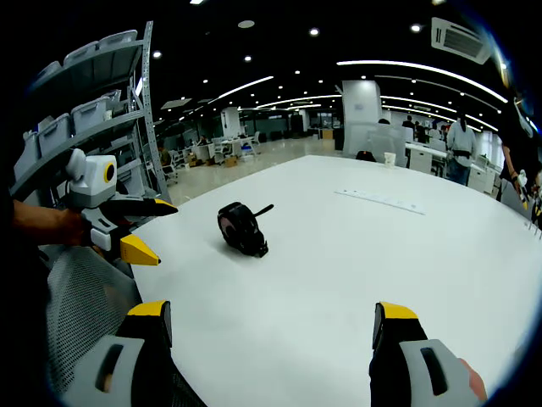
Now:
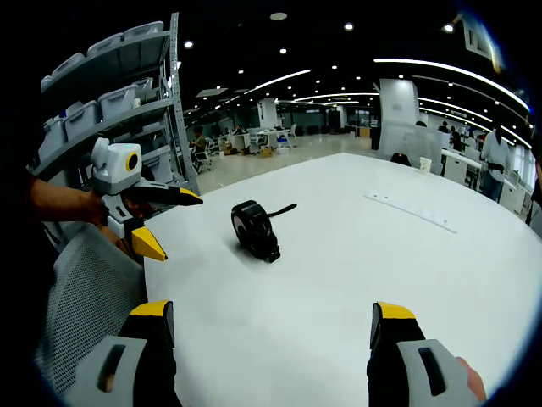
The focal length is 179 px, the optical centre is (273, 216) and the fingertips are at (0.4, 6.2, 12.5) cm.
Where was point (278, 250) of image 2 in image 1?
[266, 245]
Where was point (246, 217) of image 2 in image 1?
[234, 217]
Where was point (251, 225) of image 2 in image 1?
[240, 223]
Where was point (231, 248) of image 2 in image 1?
[219, 249]
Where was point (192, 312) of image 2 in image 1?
[188, 317]
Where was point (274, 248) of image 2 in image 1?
[262, 244]
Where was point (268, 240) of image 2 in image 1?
[255, 238]
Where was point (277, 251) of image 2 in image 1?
[265, 246]
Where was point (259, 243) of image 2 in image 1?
[248, 241]
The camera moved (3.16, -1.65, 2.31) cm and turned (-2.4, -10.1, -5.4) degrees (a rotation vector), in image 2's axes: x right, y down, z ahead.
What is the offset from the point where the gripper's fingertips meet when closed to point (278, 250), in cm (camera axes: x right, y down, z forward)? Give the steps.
Same point in image 1: (266, 245)
Lens distortion: small
Corrected for the turn = (266, 245) rotated by (2.4, 10.1, 5.4) degrees = (295, 238)
Parallax in x = 295 - 278 = 17 px
Pixels from centre = 295 - 273 = 22 px
Depth = (focal length * move right - pixels from centre * move ahead) / parallax = (179 * 3.16 - 22 * 2.31) / 17 = (565.64 - 50.82) / 17 = 514.82 / 17 = 30.3 cm
Right of the camera = (x - centre x) * depth / focal length = (278 - 273) * 30.3 / 179 = 0.8 cm
Down from the camera = (y - centre y) * depth / focal length = (250 - 216) * 30.3 / 179 = 5.8 cm
From the fingertips = (right, down, depth) - fingertips = (0.8, 5.8, 30.3) - (0.4, 6.2, 12.5) = (0.4, -0.4, 17.8) cm
Would the fingertips close on that exact spot? no
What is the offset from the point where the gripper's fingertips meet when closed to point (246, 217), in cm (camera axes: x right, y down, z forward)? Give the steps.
Same point in image 1: (234, 217)
Lens distortion: small
Corrected for the turn = (234, 217) rotated by (2.4, 10.1, 5.4) degrees = (267, 207)
Parallax in x = 267 - 246 = 21 px
Pixels from centre = 267 - 273 = -6 px
Depth = (focal length * move right - pixels from centre * move ahead) / parallax = (179 * 3.16 - (-6) * 2.31) / 21 = (565.64 - (-13.86)) / 21 = 579.5 / 21 = 27.6 cm
Right of the camera = (x - centre x) * depth / focal length = (246 - 273) * 27.6 / 179 = -4.2 cm
Down from the camera = (y - centre y) * depth / focal length = (217 - 216) * 27.6 / 179 = 0.2 cm
From the fingertips = (right, down, depth) - fingertips = (-4.2, 0.2, 27.6) - (0.4, 6.2, 12.5) = (-4.6, -6.0, 15.1) cm
Would the fingertips close on that exact spot? no
